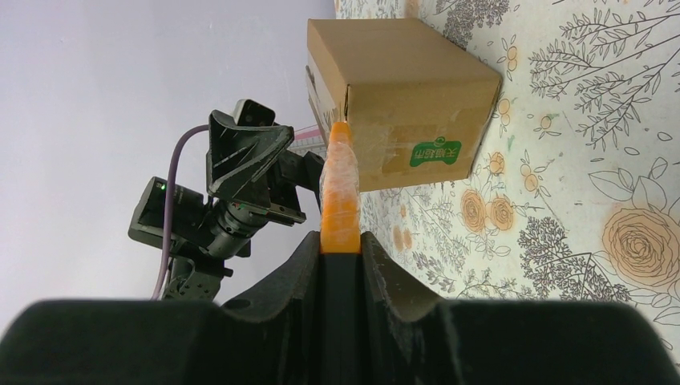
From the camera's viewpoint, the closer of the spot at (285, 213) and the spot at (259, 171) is the spot at (259, 171).
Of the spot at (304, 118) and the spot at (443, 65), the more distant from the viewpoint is the spot at (304, 118).
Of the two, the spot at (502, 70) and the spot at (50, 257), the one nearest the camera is the spot at (502, 70).
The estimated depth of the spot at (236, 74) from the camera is 813 millimeters.
